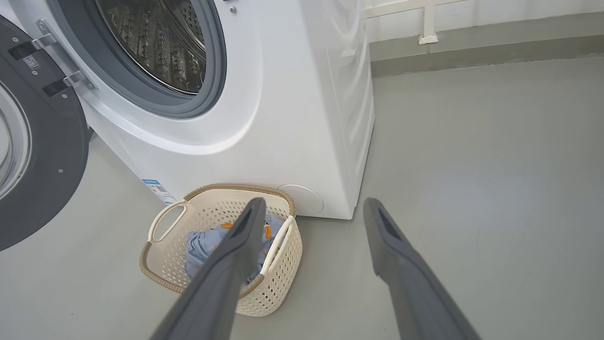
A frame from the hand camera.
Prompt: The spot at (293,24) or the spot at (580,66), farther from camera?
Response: spot at (580,66)

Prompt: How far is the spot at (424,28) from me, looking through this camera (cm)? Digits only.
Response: 92.6

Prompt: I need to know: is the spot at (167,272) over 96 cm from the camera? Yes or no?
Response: no

